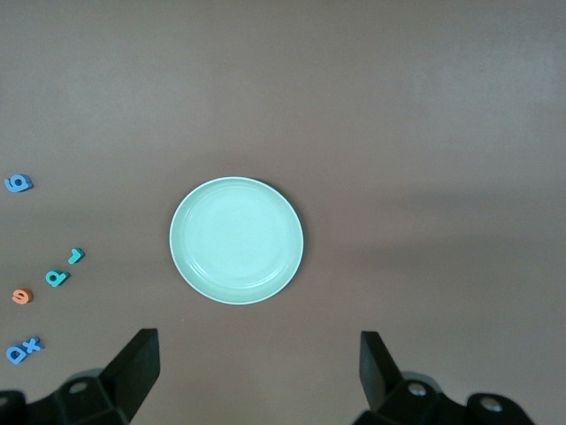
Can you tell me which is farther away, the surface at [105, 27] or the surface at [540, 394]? The surface at [540, 394].
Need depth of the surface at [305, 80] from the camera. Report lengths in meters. 0.477 meters.
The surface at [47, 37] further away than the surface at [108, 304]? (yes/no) No.
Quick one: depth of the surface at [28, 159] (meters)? 0.512 meters.
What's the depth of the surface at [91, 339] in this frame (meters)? 0.581 meters.
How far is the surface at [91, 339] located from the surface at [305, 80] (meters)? 0.550 meters.
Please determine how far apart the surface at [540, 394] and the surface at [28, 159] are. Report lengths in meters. 0.914 meters.
